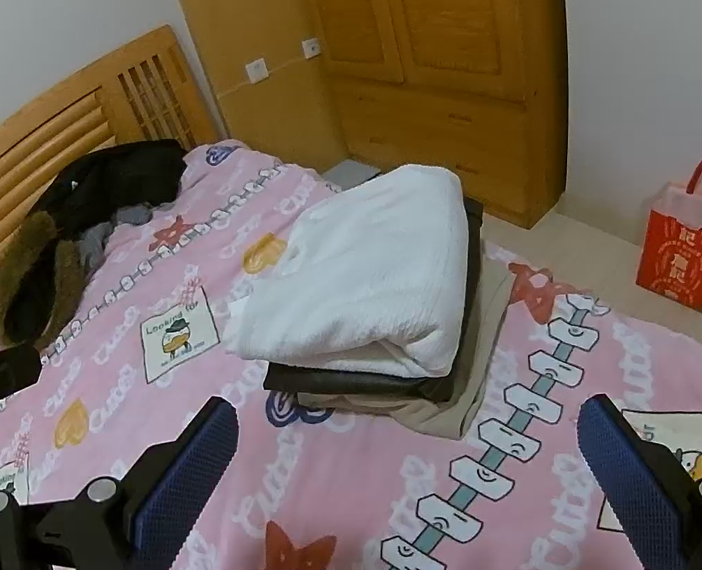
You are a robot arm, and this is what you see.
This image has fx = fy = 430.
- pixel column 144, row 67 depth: 126 cm
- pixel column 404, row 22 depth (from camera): 114 cm
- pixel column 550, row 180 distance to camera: 124 cm
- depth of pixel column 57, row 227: 100 cm
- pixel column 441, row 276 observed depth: 48 cm
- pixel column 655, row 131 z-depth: 87 cm
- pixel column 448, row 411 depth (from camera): 51 cm
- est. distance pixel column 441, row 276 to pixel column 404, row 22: 105 cm
